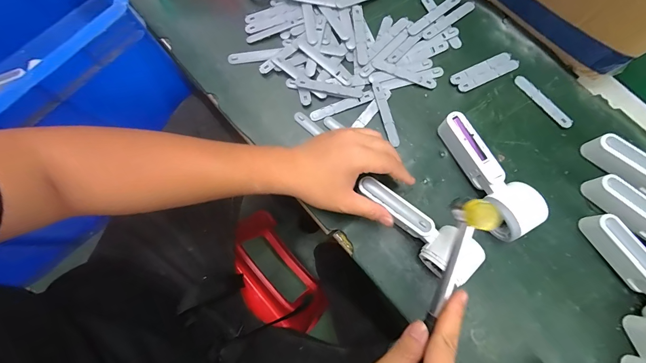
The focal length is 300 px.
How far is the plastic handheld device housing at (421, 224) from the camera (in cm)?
37.4
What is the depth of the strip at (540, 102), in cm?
42.0
